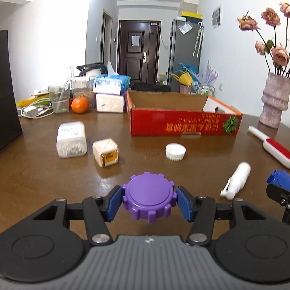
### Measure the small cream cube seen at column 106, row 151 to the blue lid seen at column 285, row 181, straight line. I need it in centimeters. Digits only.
28.6

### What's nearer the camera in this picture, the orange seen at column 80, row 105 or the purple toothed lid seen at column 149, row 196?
purple toothed lid

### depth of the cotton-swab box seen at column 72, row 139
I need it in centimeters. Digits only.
31.1

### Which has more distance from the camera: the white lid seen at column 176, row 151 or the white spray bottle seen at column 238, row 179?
white lid

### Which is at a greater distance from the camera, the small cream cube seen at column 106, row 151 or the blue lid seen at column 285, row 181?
small cream cube

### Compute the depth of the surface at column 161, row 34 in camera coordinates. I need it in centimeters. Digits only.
391.3

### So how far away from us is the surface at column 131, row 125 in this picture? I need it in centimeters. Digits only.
40.1

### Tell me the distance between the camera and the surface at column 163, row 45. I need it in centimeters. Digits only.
407.6

